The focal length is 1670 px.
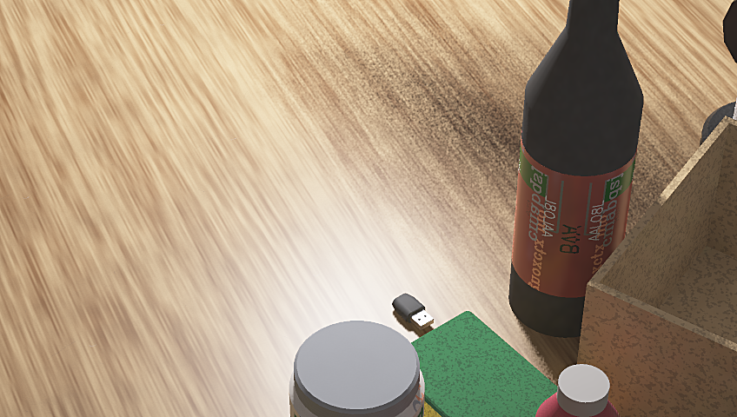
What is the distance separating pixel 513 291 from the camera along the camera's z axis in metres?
1.178

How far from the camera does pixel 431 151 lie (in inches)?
51.95

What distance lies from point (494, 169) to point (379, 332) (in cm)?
32.7

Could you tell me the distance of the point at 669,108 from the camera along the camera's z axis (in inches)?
53.54

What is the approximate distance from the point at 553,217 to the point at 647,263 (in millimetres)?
75

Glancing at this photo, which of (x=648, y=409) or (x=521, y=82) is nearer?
(x=648, y=409)

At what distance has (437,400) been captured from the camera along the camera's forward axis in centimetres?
108.1

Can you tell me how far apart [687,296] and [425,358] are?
212 millimetres

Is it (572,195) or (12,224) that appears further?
(12,224)

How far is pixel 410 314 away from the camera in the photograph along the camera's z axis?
117.4 centimetres

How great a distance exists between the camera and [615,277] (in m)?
1.068

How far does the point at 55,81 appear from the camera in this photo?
1386 millimetres

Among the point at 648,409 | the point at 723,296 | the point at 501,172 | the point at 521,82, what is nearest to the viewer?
the point at 648,409

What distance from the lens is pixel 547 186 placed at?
1.085m

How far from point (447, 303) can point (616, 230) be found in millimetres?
144

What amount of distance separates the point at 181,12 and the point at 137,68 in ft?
0.278

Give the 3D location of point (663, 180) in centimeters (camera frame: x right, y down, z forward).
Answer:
(22.8, -2.2, 129.4)

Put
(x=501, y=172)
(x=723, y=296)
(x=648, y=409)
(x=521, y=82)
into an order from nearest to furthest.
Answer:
1. (x=648, y=409)
2. (x=723, y=296)
3. (x=501, y=172)
4. (x=521, y=82)

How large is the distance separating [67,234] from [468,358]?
13.07 inches

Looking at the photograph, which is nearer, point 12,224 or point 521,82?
point 12,224

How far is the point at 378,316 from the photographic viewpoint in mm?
1186

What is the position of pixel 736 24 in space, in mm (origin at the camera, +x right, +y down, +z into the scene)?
(260, -130, 1184)

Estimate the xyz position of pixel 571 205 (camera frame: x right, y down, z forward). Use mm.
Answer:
(132, -2, 1087)
